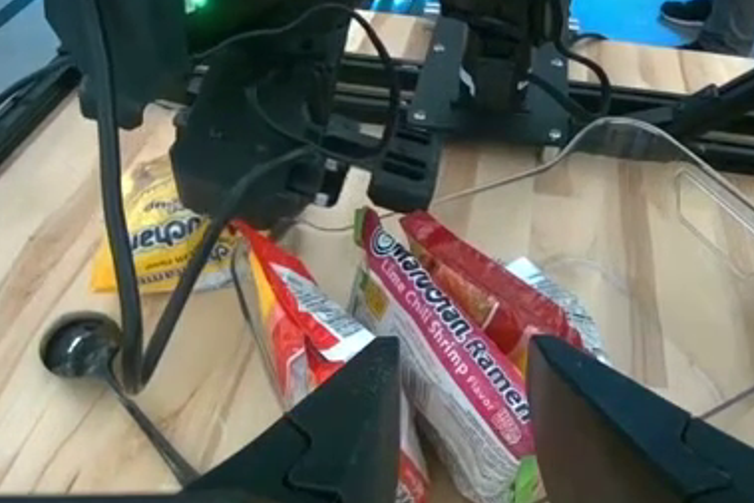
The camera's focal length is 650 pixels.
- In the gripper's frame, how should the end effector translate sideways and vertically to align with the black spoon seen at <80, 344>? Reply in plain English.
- It's 201 mm to the left and 118 mm down in the gripper's frame.
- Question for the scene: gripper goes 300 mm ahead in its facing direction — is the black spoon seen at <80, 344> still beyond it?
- No
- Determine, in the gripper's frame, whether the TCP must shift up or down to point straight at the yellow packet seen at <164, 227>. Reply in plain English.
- It's down in the gripper's frame.
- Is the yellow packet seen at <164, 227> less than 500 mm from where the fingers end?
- Yes
